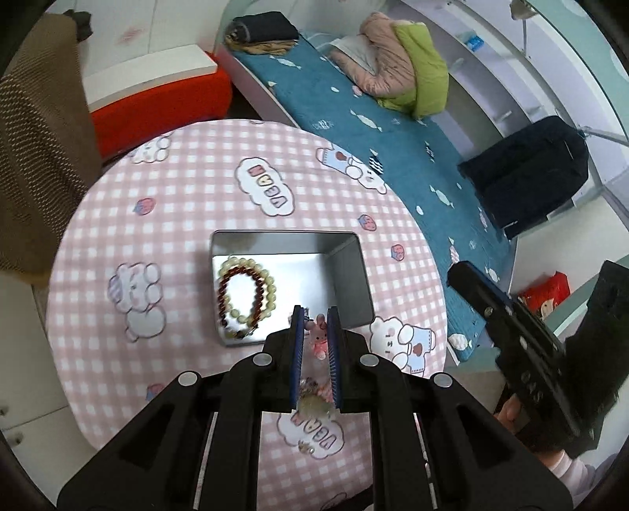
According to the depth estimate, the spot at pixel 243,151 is 299 millimeters from the camera.
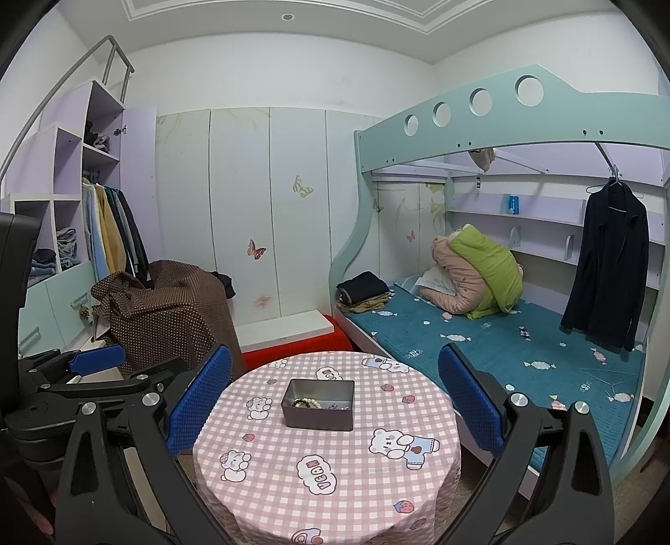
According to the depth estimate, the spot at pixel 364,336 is 1467 millimeters from the camera.
